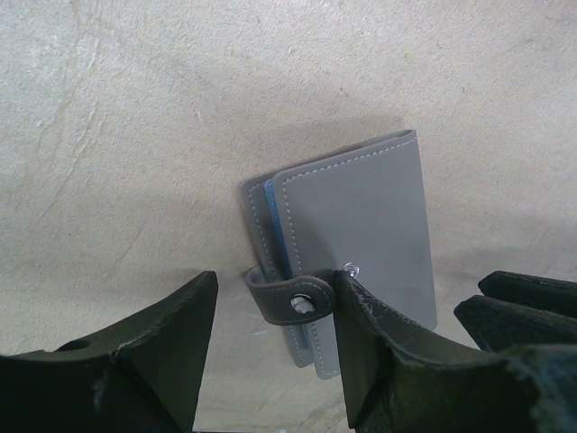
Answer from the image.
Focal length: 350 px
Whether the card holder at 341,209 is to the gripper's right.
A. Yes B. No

A. Yes

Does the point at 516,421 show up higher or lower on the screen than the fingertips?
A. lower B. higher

A. lower

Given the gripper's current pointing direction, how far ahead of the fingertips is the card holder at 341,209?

0.019 m

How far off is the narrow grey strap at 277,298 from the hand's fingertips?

0.015 m

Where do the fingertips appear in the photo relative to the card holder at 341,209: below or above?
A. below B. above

A. below

